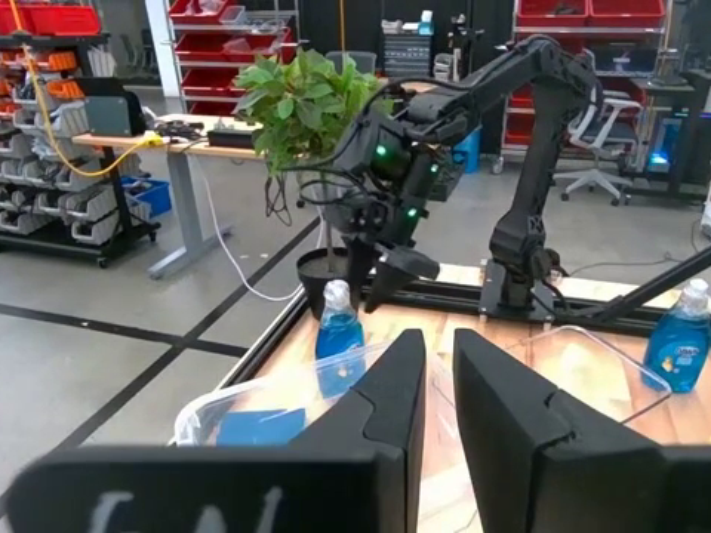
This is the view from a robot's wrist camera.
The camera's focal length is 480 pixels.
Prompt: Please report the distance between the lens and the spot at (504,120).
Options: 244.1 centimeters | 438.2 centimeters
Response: 438.2 centimeters

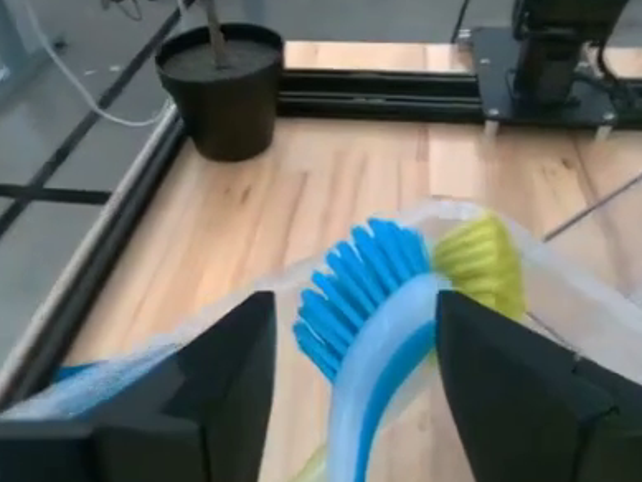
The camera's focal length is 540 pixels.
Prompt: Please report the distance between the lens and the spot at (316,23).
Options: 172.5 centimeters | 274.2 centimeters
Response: 274.2 centimeters

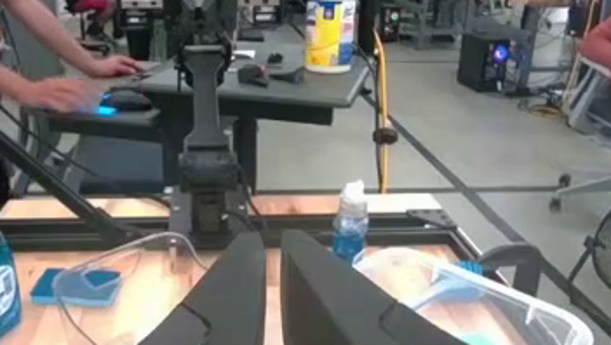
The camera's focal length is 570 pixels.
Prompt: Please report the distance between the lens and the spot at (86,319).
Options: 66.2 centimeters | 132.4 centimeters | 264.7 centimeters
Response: 66.2 centimeters

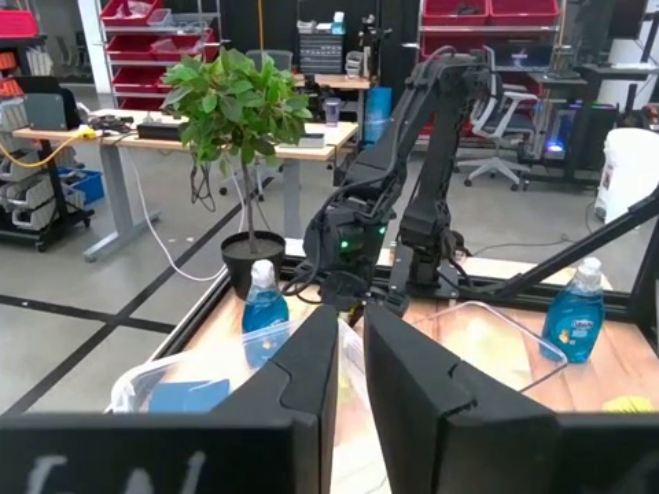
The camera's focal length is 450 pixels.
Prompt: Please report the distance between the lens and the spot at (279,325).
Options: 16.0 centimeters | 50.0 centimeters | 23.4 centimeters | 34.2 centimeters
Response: 50.0 centimeters

